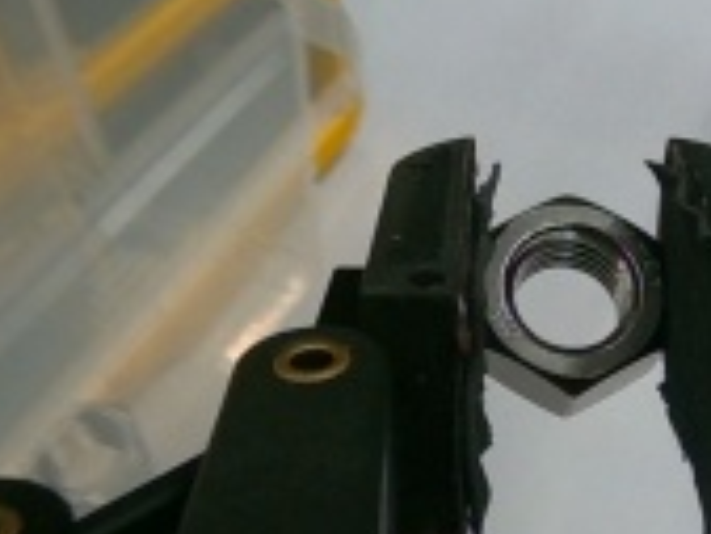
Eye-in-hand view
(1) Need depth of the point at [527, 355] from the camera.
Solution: 9.5 cm
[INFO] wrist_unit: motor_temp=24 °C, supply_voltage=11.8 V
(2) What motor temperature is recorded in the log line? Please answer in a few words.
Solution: 24 °C
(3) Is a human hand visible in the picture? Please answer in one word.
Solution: No
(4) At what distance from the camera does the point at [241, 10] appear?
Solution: 16.3 cm
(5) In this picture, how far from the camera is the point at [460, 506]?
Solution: 8.4 cm
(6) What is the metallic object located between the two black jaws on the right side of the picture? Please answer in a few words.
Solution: A hex nut
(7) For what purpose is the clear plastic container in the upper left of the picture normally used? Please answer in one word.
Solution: Storage
